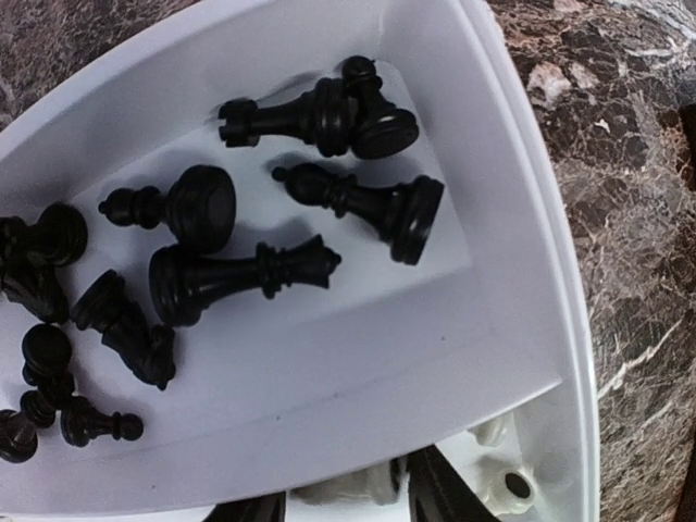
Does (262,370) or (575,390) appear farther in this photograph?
(262,370)

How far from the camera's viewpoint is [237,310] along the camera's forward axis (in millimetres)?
90

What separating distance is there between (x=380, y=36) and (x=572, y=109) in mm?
62

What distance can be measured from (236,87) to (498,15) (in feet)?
0.26

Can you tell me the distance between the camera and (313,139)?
7.6cm

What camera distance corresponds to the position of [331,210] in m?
0.09

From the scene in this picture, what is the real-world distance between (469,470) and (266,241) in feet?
0.29

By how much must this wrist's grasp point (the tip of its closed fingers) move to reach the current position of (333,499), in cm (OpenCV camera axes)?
(-0.4, 1.5, 0.2)

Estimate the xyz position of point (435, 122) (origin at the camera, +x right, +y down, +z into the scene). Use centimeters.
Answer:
(2.1, -3.1, 7.6)

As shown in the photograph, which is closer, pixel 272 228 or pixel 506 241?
pixel 506 241

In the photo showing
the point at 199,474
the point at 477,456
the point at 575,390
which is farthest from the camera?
the point at 477,456

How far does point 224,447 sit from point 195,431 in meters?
0.01

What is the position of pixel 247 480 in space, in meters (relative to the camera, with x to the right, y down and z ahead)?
(-0.019, 0.046, 0.069)

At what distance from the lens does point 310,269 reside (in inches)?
3.16

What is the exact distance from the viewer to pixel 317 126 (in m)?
0.07

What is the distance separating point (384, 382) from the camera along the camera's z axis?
9.2 cm

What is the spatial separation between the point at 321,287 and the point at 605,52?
0.12 m

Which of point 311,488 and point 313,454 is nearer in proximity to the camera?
point 313,454

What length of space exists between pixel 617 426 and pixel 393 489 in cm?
8.8

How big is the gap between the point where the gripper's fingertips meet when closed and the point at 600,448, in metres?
0.10

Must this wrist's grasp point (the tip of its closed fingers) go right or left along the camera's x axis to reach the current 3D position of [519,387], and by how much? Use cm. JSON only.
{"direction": "right", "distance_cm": 3.3}

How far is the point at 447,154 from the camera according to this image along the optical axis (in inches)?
3.05

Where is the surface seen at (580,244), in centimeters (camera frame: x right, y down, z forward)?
(7.0, -0.5, 9.3)

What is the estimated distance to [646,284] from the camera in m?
0.10

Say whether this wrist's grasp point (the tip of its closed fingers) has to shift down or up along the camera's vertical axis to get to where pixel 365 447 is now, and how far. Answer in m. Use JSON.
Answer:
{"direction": "up", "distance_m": 0.017}

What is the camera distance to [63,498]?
0.07 metres

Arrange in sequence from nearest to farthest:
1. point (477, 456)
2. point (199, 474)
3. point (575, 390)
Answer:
point (575, 390), point (199, 474), point (477, 456)
